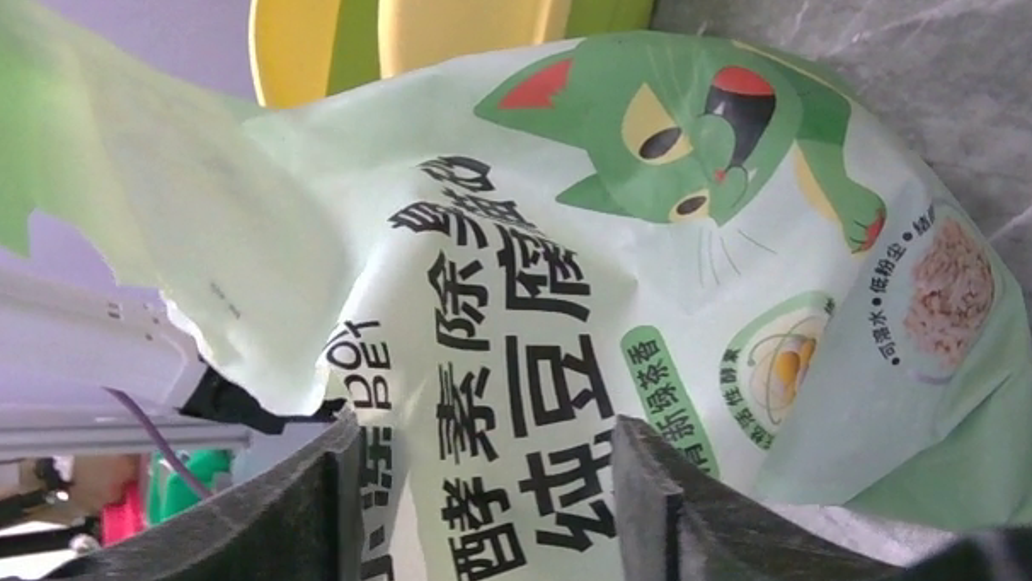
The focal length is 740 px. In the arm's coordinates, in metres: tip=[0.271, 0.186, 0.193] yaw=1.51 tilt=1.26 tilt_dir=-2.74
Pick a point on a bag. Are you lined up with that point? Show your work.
Bag: pixel (562, 234)
Going straight down, the gripper lands at: (581, 431)
Gap right in the picture ≈ -0.029 m
Gap up in the picture ≈ 0.054 m
Picture right, in the arm's axes = (cos(yaw), sin(yaw)) = (cos(1.51), sin(1.51)) = (0.061, 0.998)
Picture up, in the arm's axes = (-sin(yaw), cos(yaw)) = (-0.998, 0.061)
Move = gap right · picture right + gap up · picture up = -0.029 · (0.061, 0.998) + 0.054 · (-0.998, 0.061) = (-0.056, -0.026) m
Target = tip + move = (0.271, 0.186) + (-0.056, -0.026) = (0.215, 0.160) m
Length of the move = √((-0.056)² + (-0.026)²) = 0.062 m
Lined up (within 0.02 m)? 0.062 ≥ 0.02, so no
